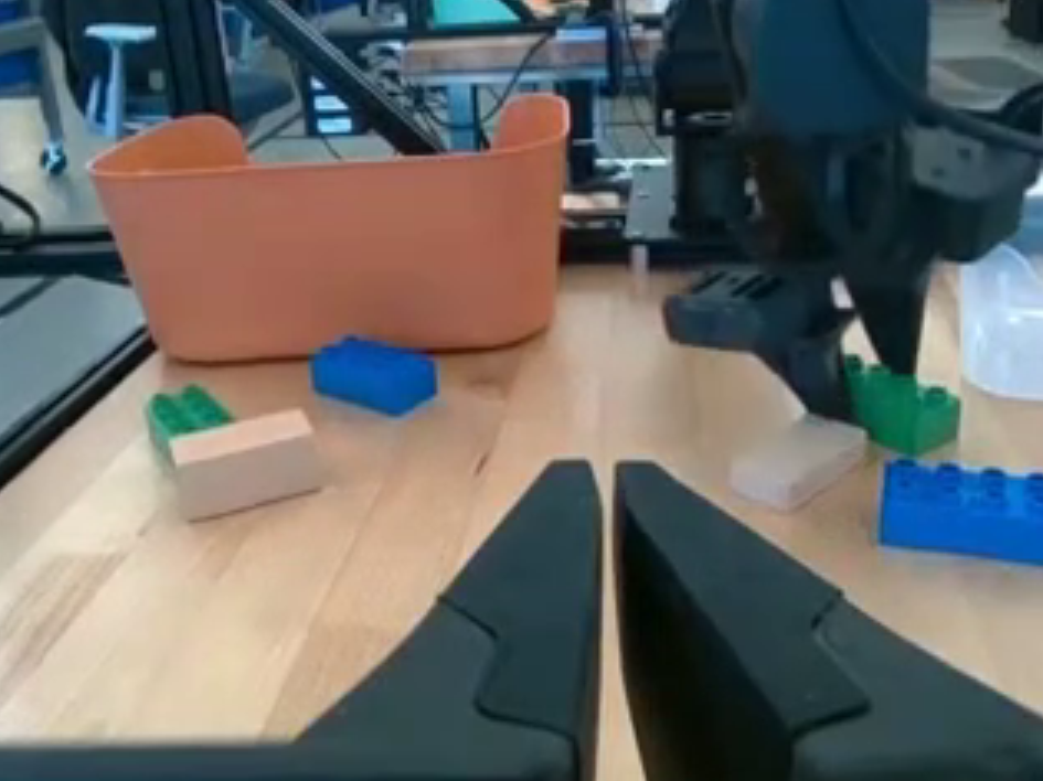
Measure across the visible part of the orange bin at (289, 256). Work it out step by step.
True span: about 24.4 cm
Edge pixels: (116, 247), (558, 217)
Apparent span = sqrt((558 - 116)^2 + (247 - 217)^2) = 443 px
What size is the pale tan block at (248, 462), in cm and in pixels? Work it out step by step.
True span: about 6.0 cm
Edge pixels: (176, 482), (313, 445)
Apparent span = sqrt((313 - 176)^2 + (482 - 445)^2) = 142 px
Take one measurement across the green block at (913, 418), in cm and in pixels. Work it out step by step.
True span: about 4.7 cm
Edge pixels: (853, 396), (955, 434)
Apparent span = sqrt((955 - 853)^2 + (434 - 396)^2) = 109 px
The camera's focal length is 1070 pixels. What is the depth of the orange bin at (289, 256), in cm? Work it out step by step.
Depth = focal length * true span / apparent span = 1070 * 24.4 / 443 = 58.9 cm
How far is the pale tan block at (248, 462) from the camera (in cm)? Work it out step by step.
Depth = focal length * true span / apparent span = 1070 * 6.0 / 142 = 45.2 cm
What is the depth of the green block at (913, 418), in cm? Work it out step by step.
Depth = focal length * true span / apparent span = 1070 * 4.7 / 109 = 46.1 cm
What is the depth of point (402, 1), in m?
2.080
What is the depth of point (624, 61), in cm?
183.8
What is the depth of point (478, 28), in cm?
198.6
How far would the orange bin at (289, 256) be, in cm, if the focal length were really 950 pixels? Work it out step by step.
Depth = focal length * true span / apparent span = 950 * 24.4 / 443 = 52.3 cm
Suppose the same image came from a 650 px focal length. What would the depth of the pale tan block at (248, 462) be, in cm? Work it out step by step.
Depth = focal length * true span / apparent span = 650 * 6.0 / 142 = 27.5 cm
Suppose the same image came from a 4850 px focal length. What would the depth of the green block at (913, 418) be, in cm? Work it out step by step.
Depth = focal length * true span / apparent span = 4850 * 4.7 / 109 = 209.1 cm
